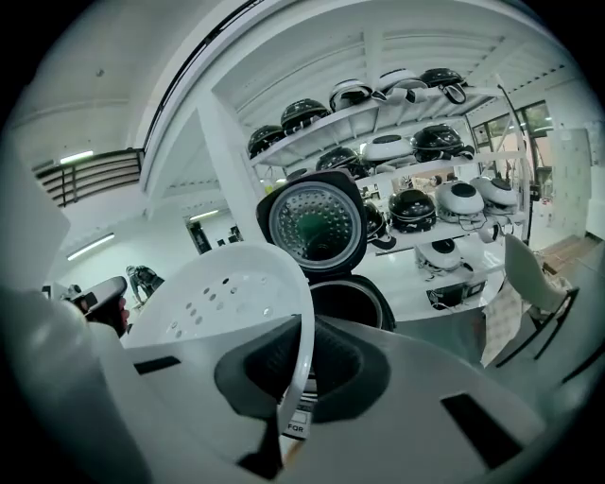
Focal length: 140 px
In camera coordinates, the dark inner pot located at (352, 301) has a depth of 337 mm.
Going straight from the dark inner pot located at (352, 301) to the point at (342, 156) covers 842 mm.
Seen from the camera, the point at (402, 264) lies at a depth of 1250 mm.
The range offset of the point at (195, 176) beyond the point at (342, 156) is 1700 mm.
Looking at the point at (250, 176) and the point at (187, 253), what sits nearer the lens is the point at (250, 176).
The 3D distance between the point at (402, 264) and the point at (280, 131) comes to 1567 mm.
As the crow flies, the point at (195, 176) to the point at (250, 176) is 2679 mm.
From the lens, the point at (280, 131) is about 872 mm away.
